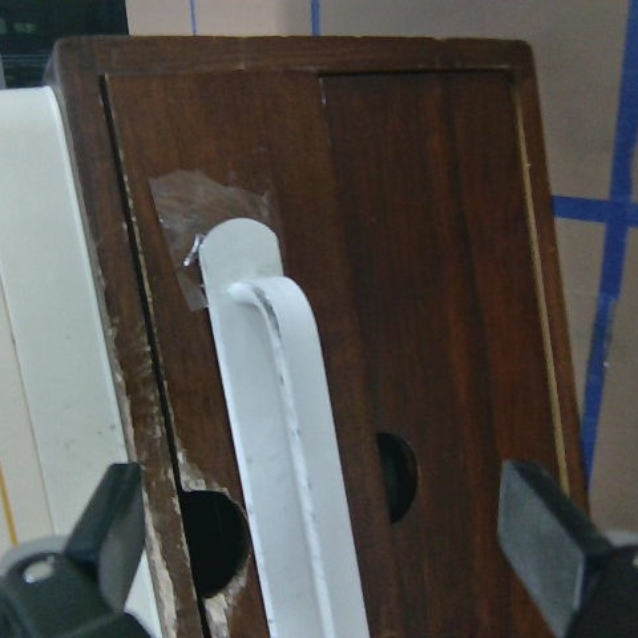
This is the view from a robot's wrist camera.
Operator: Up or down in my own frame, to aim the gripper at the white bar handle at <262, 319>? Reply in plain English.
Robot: In the gripper frame, the vertical direction toward the white bar handle at <262, 319> is up.
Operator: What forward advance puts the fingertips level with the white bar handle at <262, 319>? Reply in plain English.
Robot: The fingertips would come level with the white bar handle at <262, 319> after a forward move of 4.9 centimeters.
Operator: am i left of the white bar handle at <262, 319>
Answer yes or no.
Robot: No.
